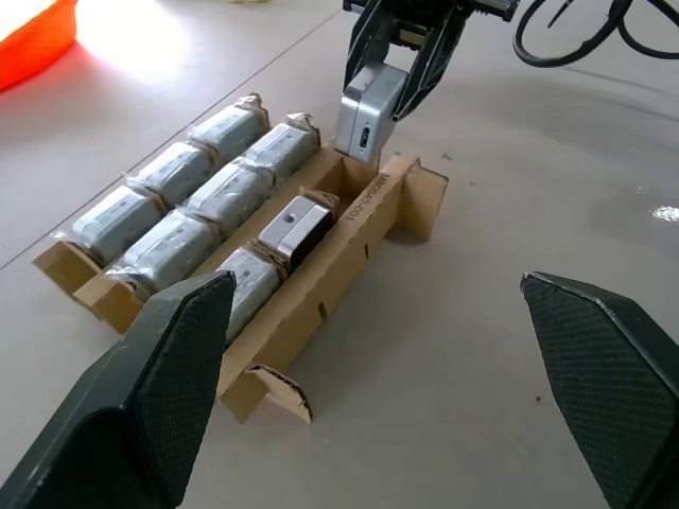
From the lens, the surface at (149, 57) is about 43.4 centimetres away.
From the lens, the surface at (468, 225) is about 26.9 centimetres away.
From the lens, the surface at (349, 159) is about 25.9 centimetres away.
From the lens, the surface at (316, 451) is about 18.6 centimetres away.
